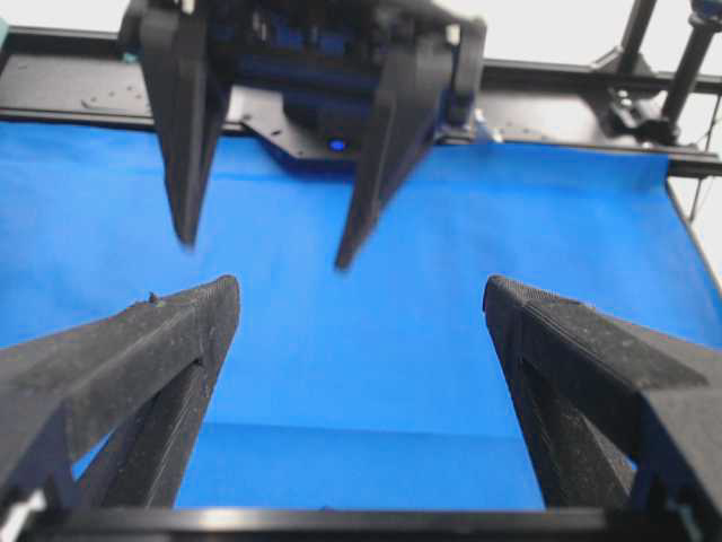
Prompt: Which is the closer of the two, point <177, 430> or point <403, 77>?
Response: Point <177, 430>.

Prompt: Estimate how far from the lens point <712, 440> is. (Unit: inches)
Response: 3.4 inches.

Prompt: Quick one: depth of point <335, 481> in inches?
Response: 17.2 inches.

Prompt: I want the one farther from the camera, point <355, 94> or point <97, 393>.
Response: Point <355, 94>.

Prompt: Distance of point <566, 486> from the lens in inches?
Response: 4.8 inches.

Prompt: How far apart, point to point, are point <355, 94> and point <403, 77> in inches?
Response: 1.1 inches.

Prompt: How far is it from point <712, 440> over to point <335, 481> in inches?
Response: 14.6 inches.

